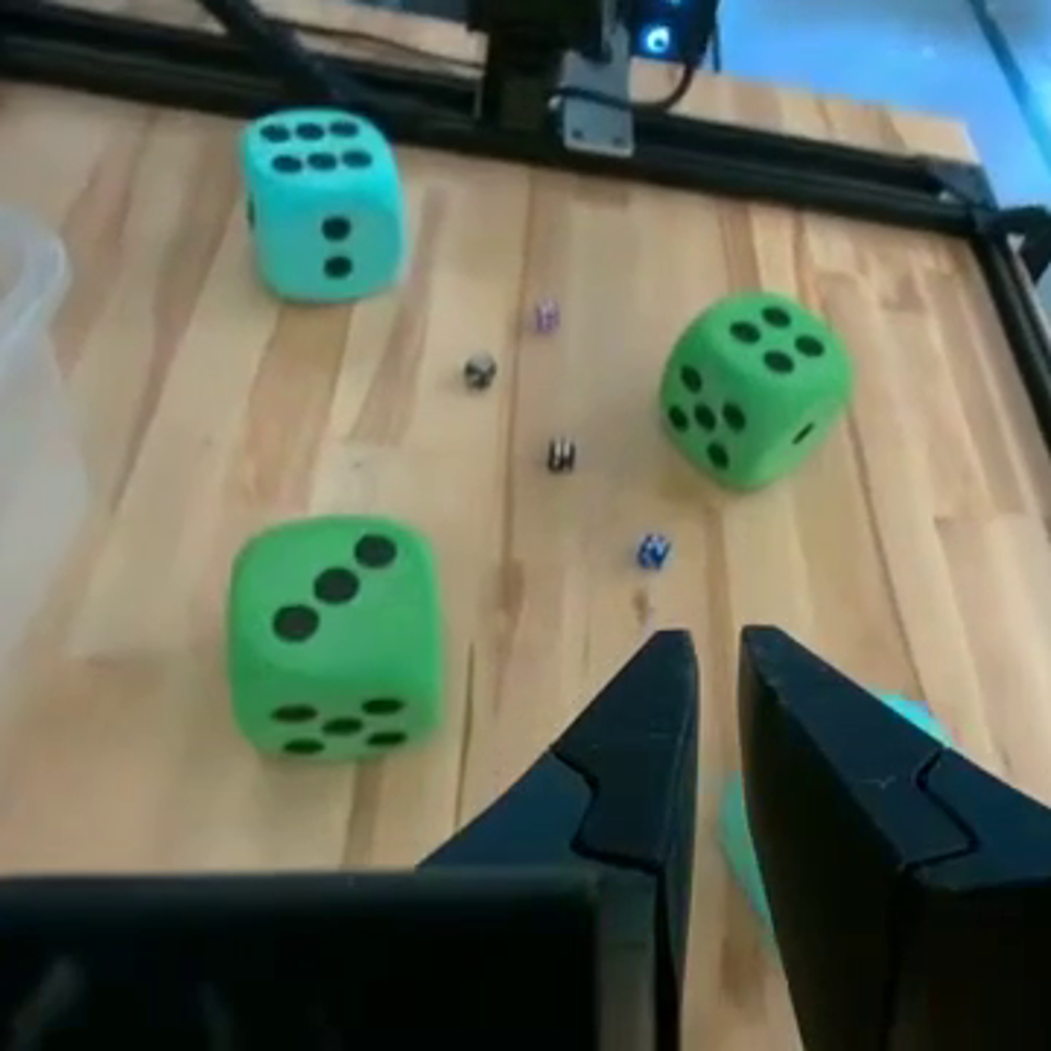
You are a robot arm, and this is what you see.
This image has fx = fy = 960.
**In this image, is the bright green die @ [334, 602] narrower than 5.2 cm?**
No

**What's the camera depth reading for the teal die @ [328, 214] (centimetres)? Reply in plain English.**
Depth: 52.2 cm.

**Planning a pinch grasp: is the teal die @ [328, 214] narrower than the 10 cm finger gap?**
Yes

**Estimate the distance that separates the bright green die @ [334, 602] and the teal die @ [328, 214]. Measure in centimetres. Reply in plain English.**
Estimated: 25.9 cm.

